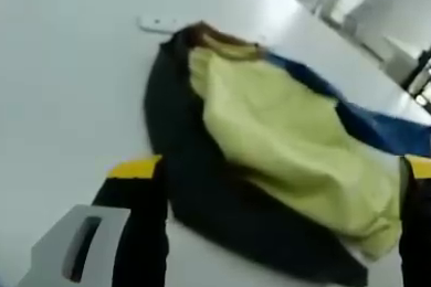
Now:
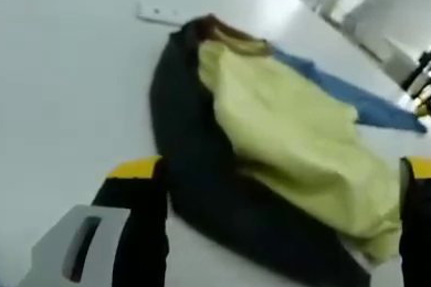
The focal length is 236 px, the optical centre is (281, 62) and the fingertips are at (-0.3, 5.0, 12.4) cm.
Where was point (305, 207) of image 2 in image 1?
[298, 208]
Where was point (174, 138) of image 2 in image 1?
[168, 141]
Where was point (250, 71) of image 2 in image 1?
[239, 76]
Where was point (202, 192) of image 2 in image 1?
[197, 194]
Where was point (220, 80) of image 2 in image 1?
[210, 85]
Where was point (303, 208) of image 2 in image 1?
[296, 209]
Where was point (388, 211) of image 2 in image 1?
[382, 210]
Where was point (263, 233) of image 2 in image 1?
[257, 232]
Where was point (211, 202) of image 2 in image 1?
[205, 203]
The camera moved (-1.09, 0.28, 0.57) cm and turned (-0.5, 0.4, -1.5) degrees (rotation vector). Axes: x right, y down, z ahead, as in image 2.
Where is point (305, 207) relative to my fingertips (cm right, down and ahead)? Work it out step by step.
Match in image 1: (298, 208)
Lens distortion: too large to triangulate
Estimated depth ≈ 15.6 cm
Right of the camera ≈ 1.9 cm
Down from the camera ≈ 11.2 cm
Offset = (right, down, depth) − fingertips = (1.9, 11.2, 15.6) − (-0.3, 5.0, 12.4) = (2.2, 6.2, 3.2) cm
Between the fingers? no
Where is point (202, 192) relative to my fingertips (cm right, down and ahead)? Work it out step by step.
Match in image 1: (197, 194)
Lens distortion: too large to triangulate
Estimated depth ≈ 13.9 cm
Right of the camera ≈ -5.5 cm
Down from the camera ≈ 9.1 cm
Offset = (right, down, depth) − fingertips = (-5.5, 9.1, 13.9) − (-0.3, 5.0, 12.4) = (-5.2, 4.1, 1.5) cm
Between the fingers? no
